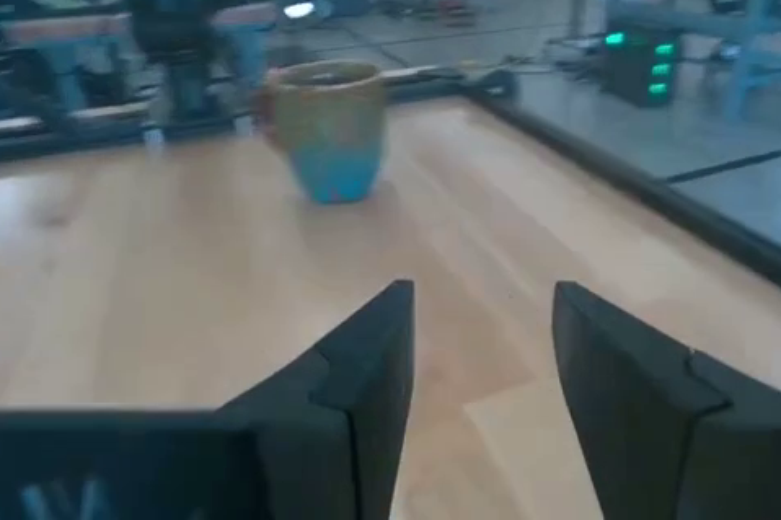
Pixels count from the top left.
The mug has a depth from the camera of 438 mm.
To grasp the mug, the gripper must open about 105 mm.
